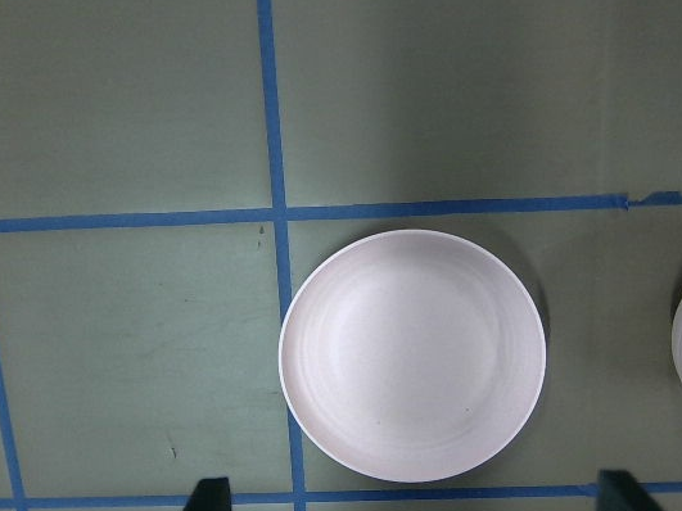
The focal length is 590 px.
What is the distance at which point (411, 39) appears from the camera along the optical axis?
42.2 centimetres

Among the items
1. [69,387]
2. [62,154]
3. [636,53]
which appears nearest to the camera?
[636,53]

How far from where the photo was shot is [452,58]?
1.386 ft

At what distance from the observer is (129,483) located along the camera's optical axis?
1.659 feet

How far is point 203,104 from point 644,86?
0.316 m

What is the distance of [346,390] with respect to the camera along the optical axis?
1.547 ft

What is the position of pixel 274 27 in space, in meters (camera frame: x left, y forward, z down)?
(0.047, 0.426, -0.161)

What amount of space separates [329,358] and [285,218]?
115 mm

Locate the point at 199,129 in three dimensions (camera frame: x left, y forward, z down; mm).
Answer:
(103, 444, -93)

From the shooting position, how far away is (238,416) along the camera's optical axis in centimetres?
48.7

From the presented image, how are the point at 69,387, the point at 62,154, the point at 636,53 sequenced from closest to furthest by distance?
the point at 636,53
the point at 62,154
the point at 69,387

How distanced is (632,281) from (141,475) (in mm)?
429

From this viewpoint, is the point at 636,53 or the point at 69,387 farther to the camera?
the point at 69,387

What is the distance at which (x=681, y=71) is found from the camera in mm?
413

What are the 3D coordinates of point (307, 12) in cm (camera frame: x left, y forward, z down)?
(2.3, 42.3, -17.1)

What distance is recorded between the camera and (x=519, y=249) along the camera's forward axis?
445 mm

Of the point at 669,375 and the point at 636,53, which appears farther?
the point at 669,375

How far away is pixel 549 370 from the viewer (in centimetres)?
46.2

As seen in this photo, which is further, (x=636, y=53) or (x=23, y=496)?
(x=23, y=496)

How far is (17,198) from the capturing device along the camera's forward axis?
1.519ft

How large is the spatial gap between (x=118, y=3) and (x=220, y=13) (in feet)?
0.237

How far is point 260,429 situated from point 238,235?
162 millimetres

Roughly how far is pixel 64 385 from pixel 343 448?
23.3cm
